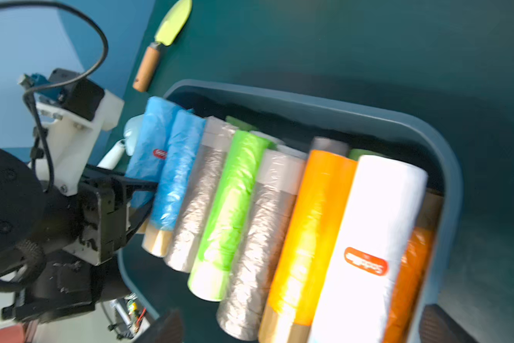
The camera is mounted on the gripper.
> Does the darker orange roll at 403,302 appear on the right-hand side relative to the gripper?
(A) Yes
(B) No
(A) Yes
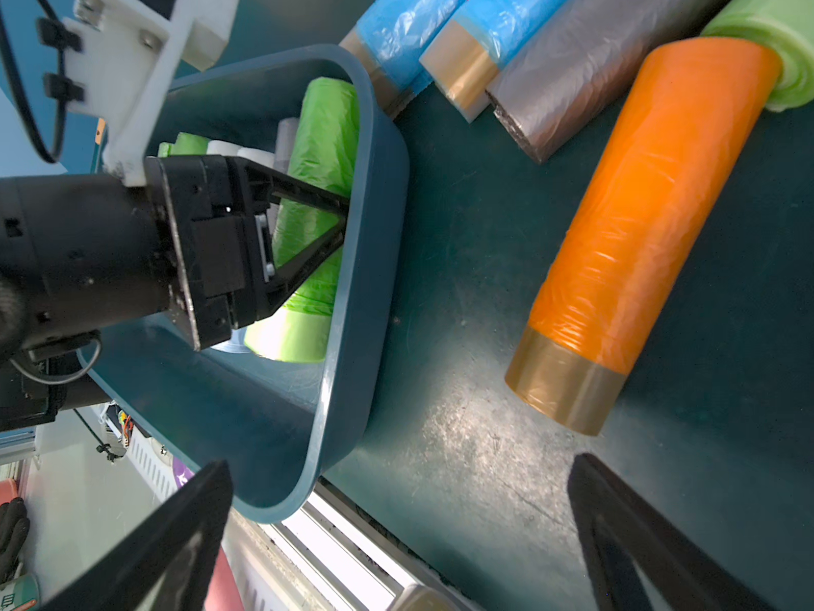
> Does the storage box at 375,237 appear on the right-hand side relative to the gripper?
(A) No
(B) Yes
(A) No
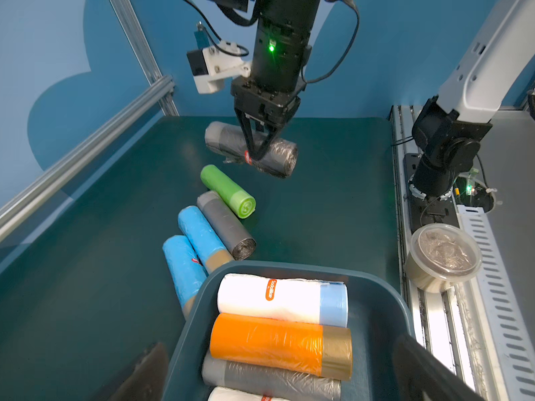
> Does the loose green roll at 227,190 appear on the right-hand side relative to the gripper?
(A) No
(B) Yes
(A) No
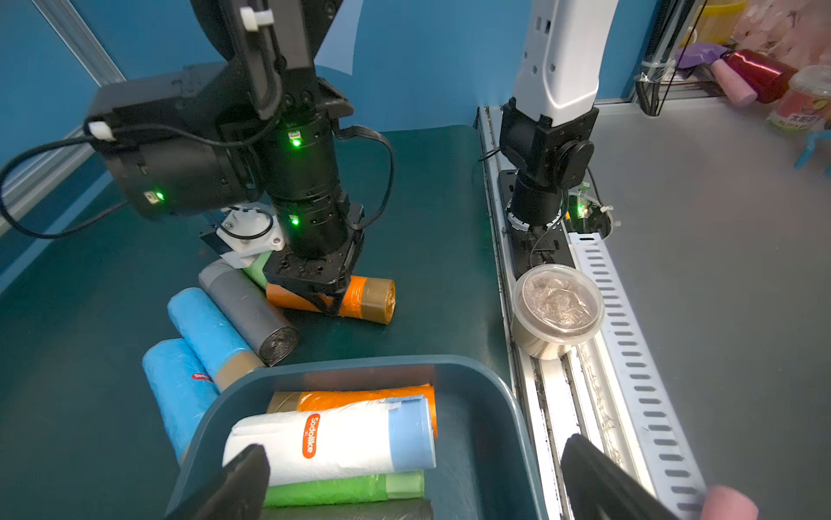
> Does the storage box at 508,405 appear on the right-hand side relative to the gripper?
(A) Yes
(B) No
(A) Yes
